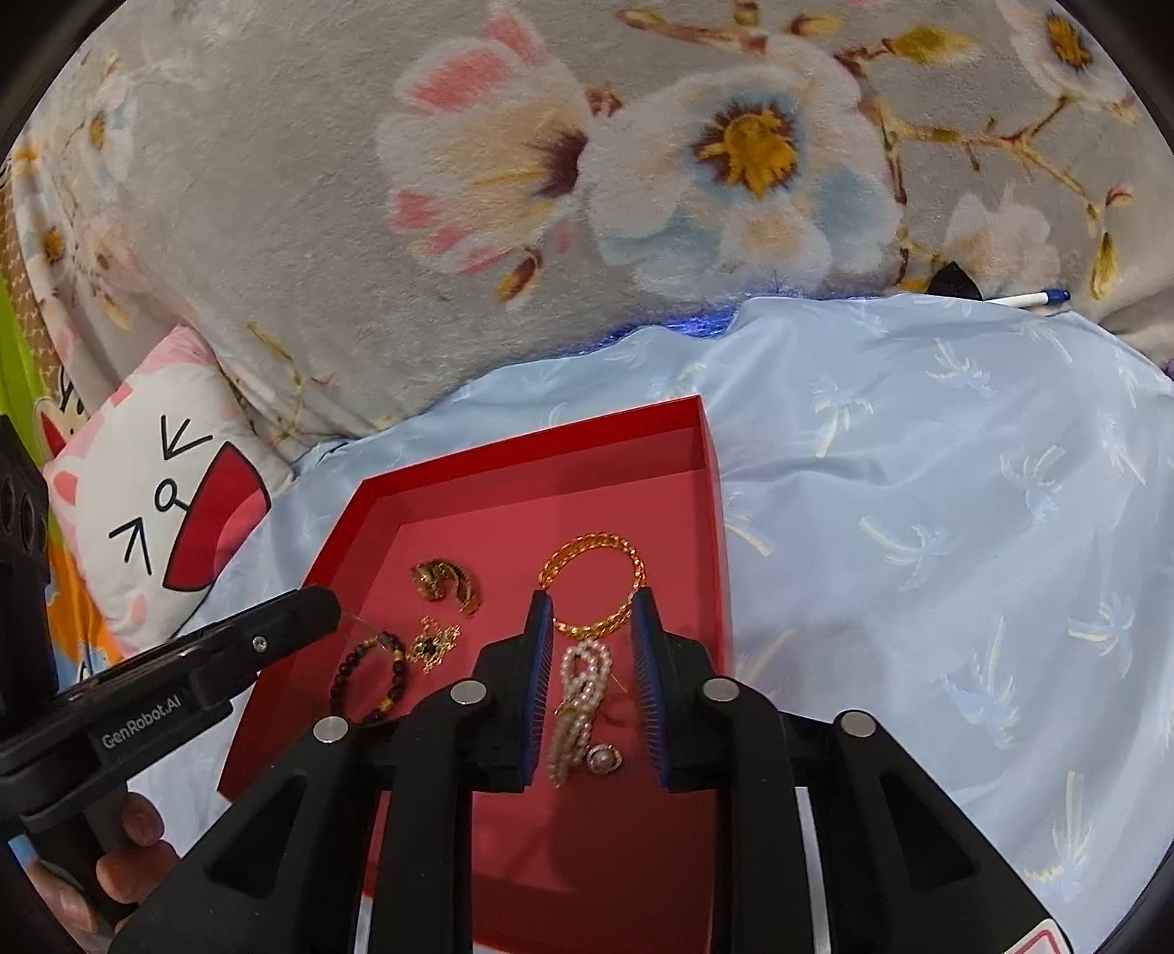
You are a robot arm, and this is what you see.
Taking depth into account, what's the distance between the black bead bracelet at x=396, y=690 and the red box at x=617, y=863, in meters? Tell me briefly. roughly 0.146 meters
